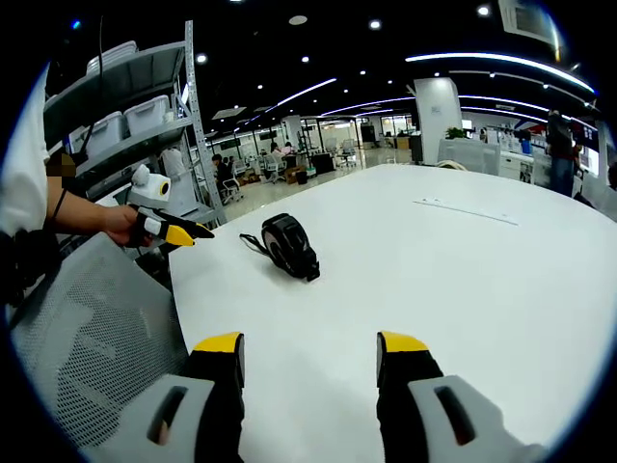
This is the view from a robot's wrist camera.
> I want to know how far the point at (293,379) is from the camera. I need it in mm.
Approximately 158 millimeters.
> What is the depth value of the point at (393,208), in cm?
Approximately 47.5 centimeters.
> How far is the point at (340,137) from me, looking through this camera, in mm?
Approximately 5404 millimeters.
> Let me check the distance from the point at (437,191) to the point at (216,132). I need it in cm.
Approximately 626.7 centimeters.
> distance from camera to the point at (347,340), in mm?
Approximately 190 millimeters.
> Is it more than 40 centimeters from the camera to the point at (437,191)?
Yes.
